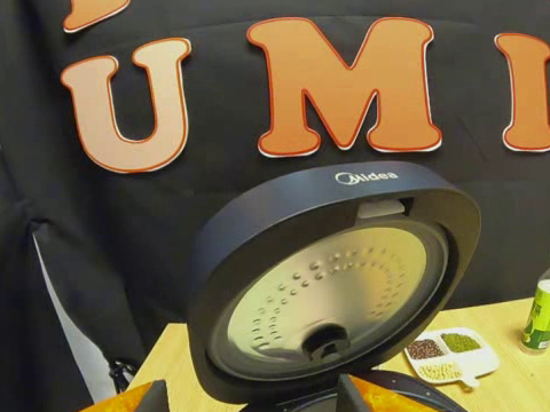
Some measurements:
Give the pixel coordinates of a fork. No fork visible
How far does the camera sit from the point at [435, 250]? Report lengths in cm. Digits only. 25.1
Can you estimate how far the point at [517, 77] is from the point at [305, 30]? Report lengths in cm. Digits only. 44.4
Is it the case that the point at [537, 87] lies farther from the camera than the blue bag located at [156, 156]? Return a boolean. Not found
